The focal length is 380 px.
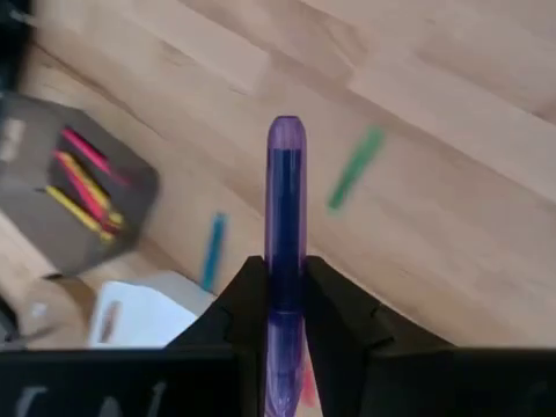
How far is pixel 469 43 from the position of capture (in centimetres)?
29.7

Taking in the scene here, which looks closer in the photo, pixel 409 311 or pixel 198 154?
pixel 409 311

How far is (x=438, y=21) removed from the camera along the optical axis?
0.304m

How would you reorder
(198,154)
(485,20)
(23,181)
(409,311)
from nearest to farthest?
(485,20) → (409,311) → (198,154) → (23,181)

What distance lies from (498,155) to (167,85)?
1.071 ft

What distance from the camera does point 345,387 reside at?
0.227 ft

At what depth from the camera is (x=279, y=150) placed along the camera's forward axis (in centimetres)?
9.4

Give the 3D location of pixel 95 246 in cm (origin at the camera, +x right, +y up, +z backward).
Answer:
(-19.3, -4.0, -38.3)

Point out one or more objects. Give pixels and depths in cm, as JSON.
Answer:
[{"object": "purple marker", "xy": [285, 232], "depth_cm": 9.7}]

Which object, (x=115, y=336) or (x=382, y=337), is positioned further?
(x=115, y=336)

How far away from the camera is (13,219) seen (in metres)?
0.423

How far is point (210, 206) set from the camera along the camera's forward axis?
0.404 meters

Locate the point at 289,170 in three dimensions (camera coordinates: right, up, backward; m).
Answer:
(0.003, 0.009, -0.095)

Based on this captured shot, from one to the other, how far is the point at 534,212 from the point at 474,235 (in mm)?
44

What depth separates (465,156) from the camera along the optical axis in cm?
30.7

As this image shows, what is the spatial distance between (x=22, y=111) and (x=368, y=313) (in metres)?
0.502

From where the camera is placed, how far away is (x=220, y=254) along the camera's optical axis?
1.333 feet

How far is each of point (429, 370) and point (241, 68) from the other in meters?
0.369
